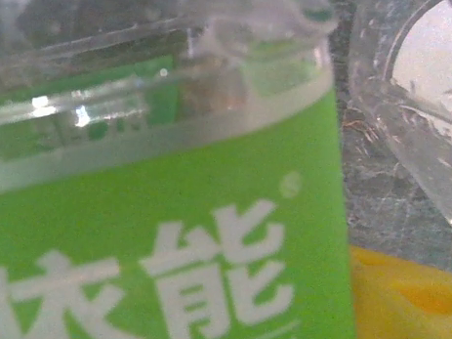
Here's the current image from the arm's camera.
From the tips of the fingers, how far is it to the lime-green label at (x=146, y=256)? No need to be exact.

5 cm.

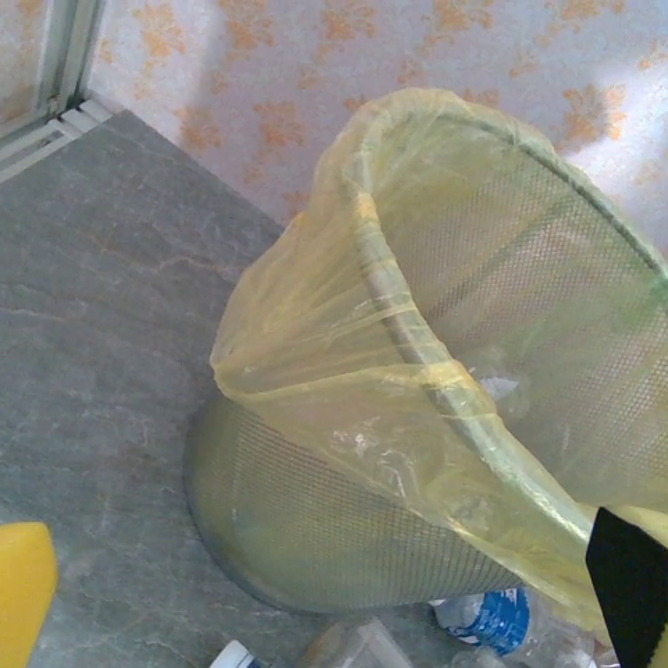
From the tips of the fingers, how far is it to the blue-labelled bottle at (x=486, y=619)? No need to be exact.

39 cm.

